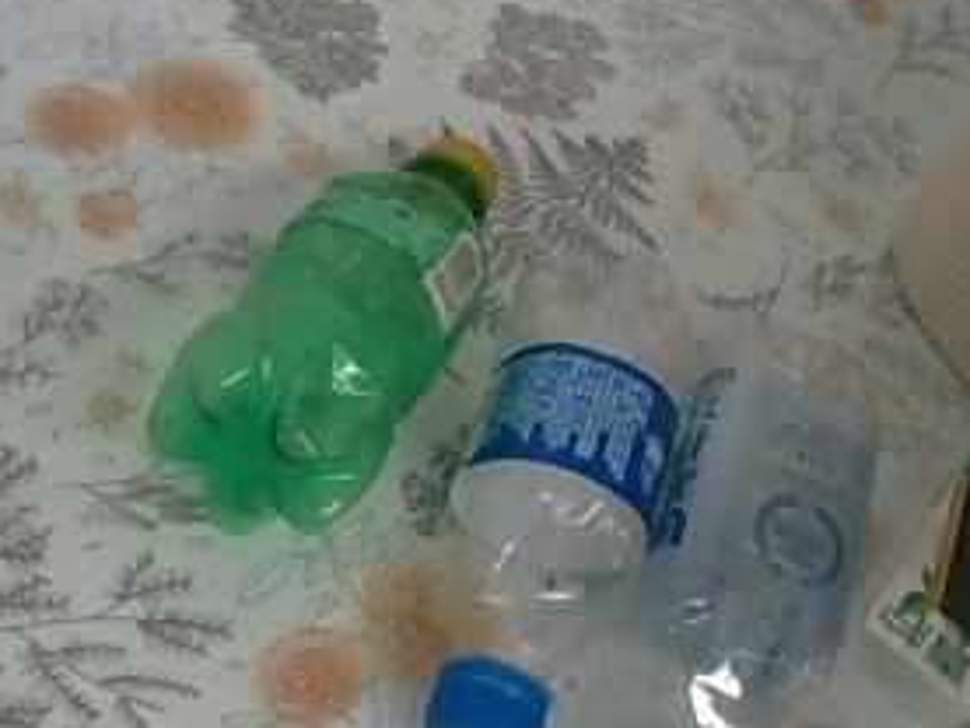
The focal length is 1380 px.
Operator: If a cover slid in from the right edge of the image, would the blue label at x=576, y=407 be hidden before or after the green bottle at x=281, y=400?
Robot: before
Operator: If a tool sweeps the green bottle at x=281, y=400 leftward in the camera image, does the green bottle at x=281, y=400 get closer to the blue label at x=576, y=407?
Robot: no
